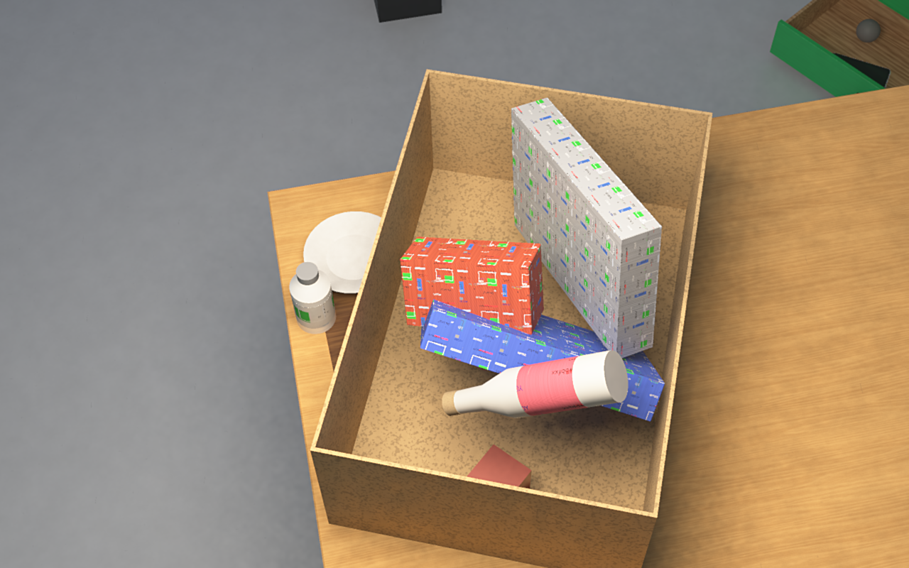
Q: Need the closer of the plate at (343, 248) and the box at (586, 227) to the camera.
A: the box
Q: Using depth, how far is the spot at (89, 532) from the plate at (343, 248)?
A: 94cm
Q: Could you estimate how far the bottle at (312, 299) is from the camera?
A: 171cm
